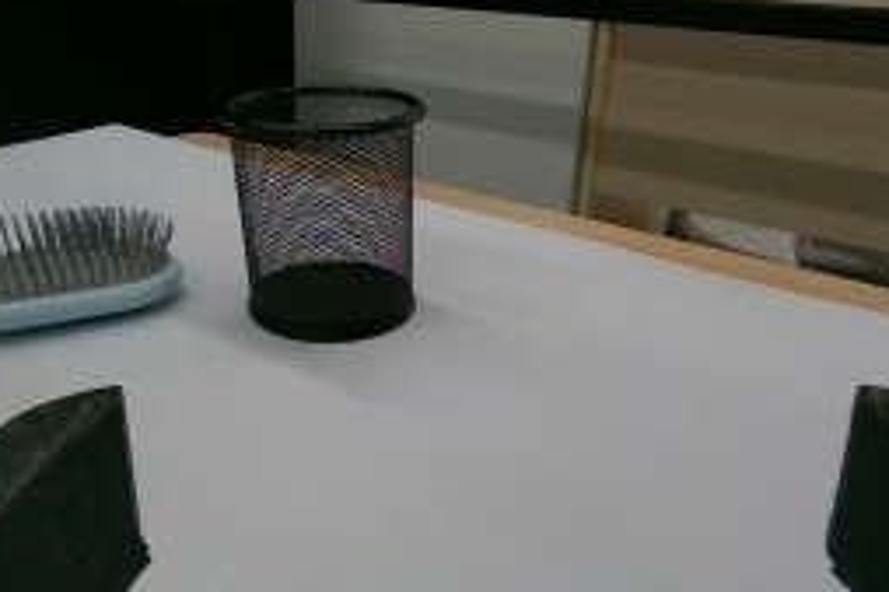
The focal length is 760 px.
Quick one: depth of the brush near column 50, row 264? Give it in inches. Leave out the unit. 14.4
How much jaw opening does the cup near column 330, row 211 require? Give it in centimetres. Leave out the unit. 7.5
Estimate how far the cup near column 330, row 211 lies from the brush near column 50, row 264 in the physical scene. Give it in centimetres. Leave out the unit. 14.9
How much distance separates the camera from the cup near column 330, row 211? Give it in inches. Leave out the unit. 12.5
